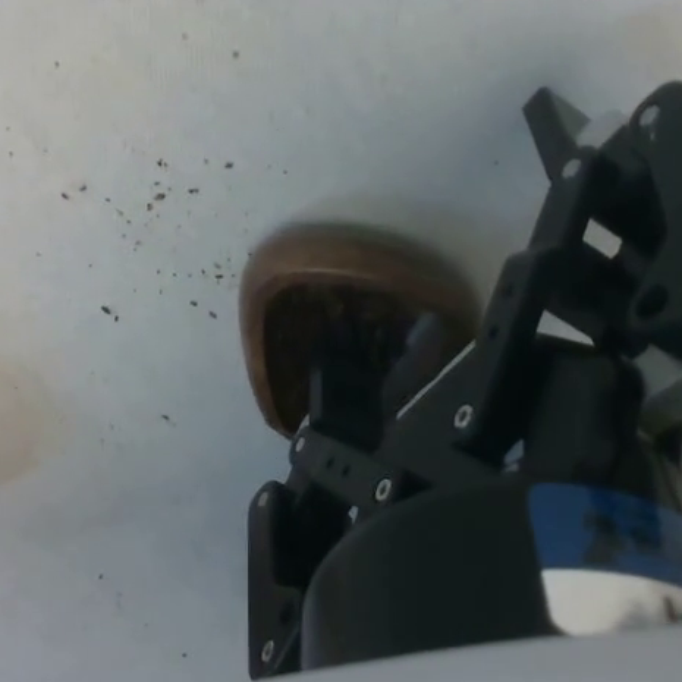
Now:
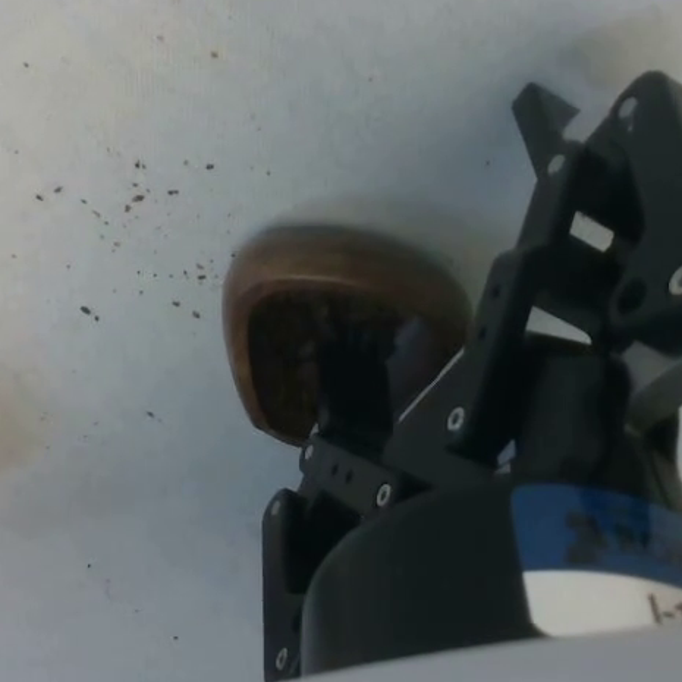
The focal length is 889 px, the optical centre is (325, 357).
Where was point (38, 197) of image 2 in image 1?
[64, 195]
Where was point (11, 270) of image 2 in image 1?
[35, 269]
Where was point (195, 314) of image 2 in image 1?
[212, 314]
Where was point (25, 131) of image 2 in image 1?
[54, 129]
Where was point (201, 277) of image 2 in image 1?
[219, 277]
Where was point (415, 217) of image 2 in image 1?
[426, 217]
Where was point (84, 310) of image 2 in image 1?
[104, 309]
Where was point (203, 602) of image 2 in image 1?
[213, 616]
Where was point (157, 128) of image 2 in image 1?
[179, 127]
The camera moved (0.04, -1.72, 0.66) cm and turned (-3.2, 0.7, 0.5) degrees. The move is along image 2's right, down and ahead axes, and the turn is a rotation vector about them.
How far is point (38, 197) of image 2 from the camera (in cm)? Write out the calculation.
In image 1: (64, 195)
Lens distortion: small
Corrected for the turn = (64, 195) rotated by (3.2, -0.7, -0.5) degrees = (47, 145)
Parallax in y = 145 − 197 = -52 px
Pixels from centre = 145 − 357 = -212 px
Depth = (focal length × move down − pixels from centre × move ahead) ÷ parallax = (889 × (-1.72) − (-212) × 0.66) ÷ (-52) = (-1529.08 − (-139.92)) ÷ (-52) = -1389.16 ÷ (-52) = 26.7 cm
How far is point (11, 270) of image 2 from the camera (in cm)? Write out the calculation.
In image 1: (35, 269)
Lens distortion: small
Corrected for the turn = (35, 269) rotated by (3.2, -0.7, -0.5) degrees = (20, 221)
Parallax in y = 221 − 270 = -49 px
Pixels from centre = 221 − 357 = -136 px
Depth = (focal length × move down − pixels from centre × move ahead) ÷ parallax = (889 × (-1.72) − (-136) × 0.66) ÷ (-49) = (-1529.08 − (-89.76)) ÷ (-49) = -1439.32 ÷ (-49) = 29.4 cm
